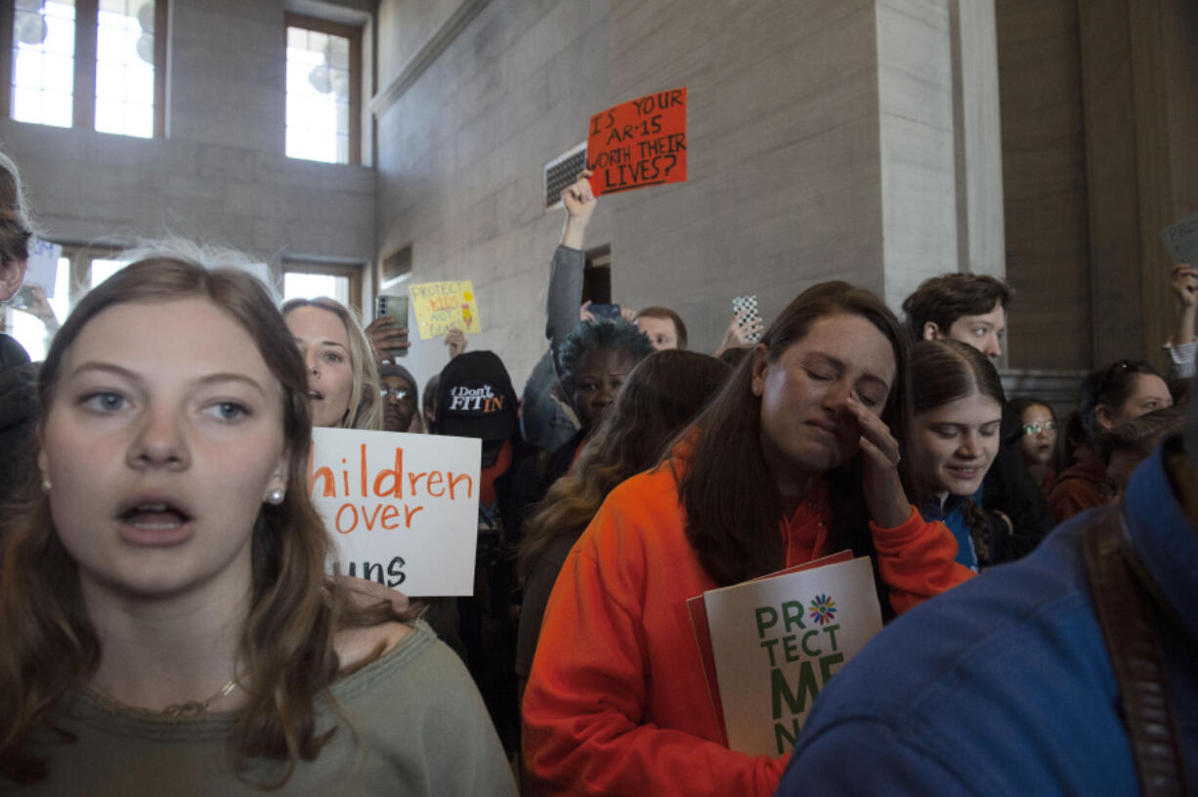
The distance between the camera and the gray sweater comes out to 87 cm.
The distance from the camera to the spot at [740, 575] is 108 cm.
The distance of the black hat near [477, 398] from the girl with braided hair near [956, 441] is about 100 cm.
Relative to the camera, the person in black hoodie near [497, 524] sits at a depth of 203 cm.
